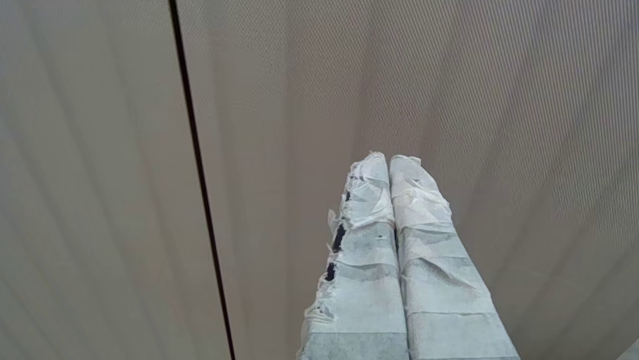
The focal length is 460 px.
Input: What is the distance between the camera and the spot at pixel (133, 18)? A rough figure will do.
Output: About 26 cm
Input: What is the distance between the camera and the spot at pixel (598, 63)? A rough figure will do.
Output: About 25 cm
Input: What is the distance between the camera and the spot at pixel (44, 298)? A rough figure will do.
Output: About 47 cm
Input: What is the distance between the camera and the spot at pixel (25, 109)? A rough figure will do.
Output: About 31 cm
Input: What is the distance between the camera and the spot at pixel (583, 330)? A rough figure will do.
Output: About 42 cm
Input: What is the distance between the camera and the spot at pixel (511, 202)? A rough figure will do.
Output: About 32 cm
